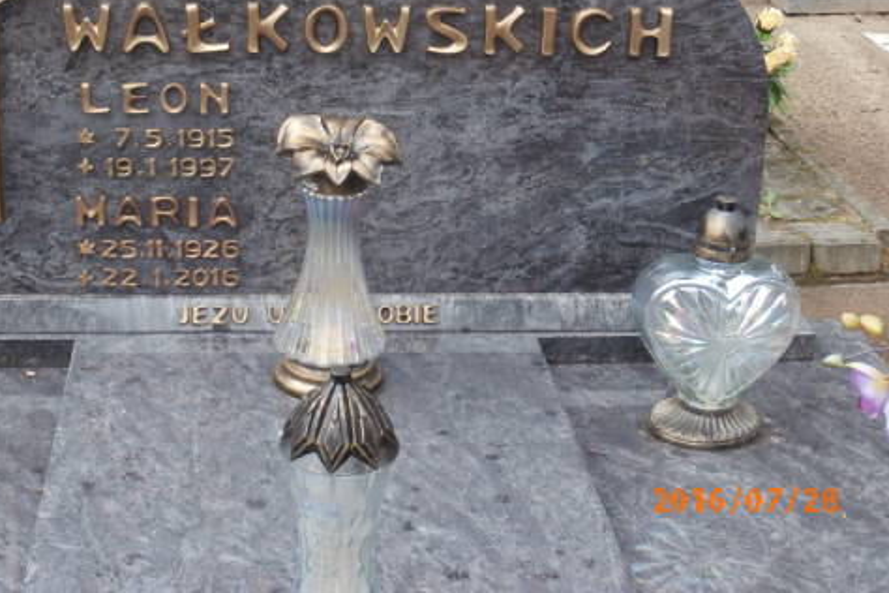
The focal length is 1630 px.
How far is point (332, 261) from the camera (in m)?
1.63
